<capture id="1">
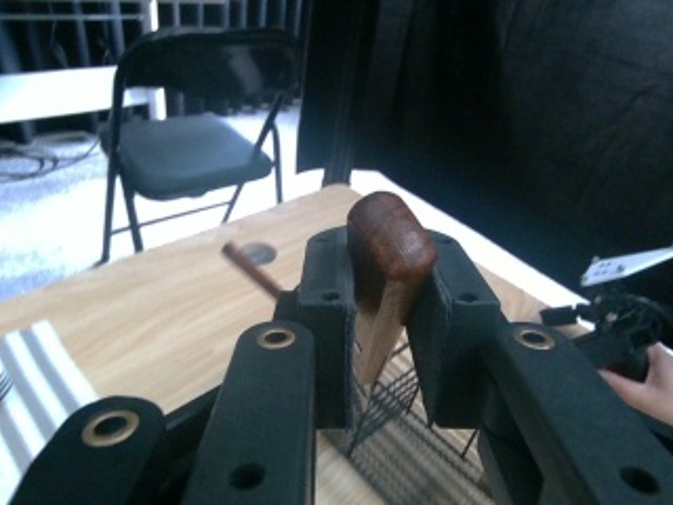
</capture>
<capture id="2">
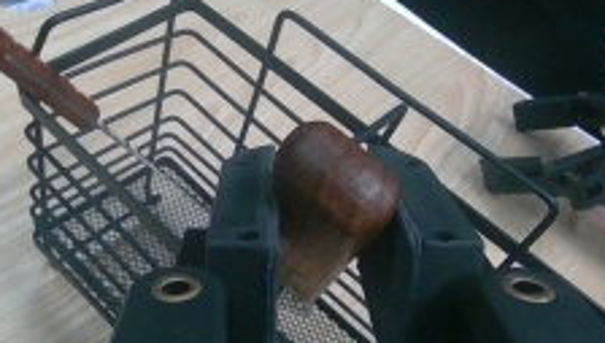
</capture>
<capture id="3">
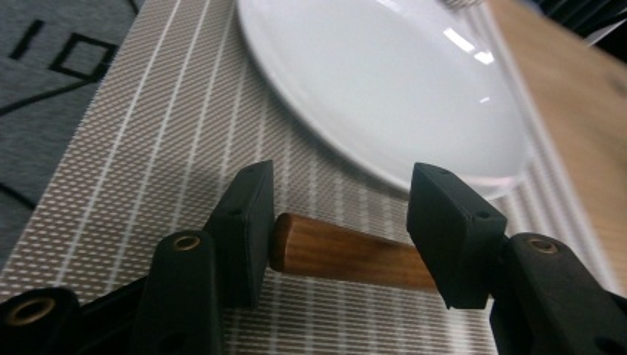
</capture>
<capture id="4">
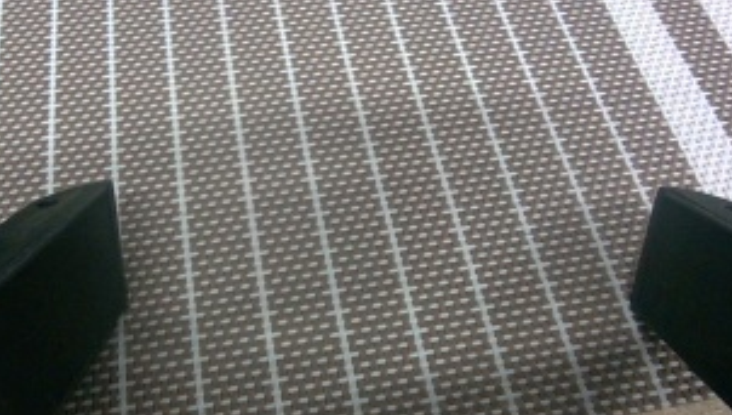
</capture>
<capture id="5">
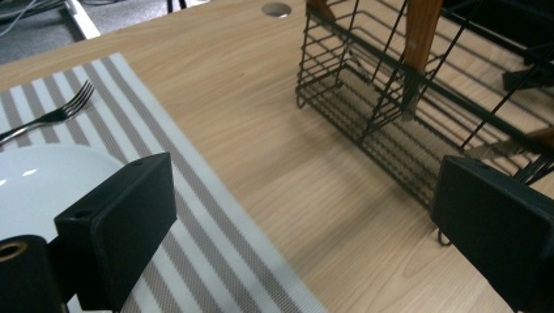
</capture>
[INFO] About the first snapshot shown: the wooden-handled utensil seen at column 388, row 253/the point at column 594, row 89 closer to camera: wooden-handled utensil seen at column 388, row 253
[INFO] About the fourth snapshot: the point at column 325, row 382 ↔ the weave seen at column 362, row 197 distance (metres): 0.03
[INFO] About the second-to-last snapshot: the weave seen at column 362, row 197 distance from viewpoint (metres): 0.10
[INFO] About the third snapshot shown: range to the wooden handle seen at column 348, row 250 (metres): 0.10
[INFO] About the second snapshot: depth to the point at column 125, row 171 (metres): 0.31
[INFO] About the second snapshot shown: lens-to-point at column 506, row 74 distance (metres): 1.32
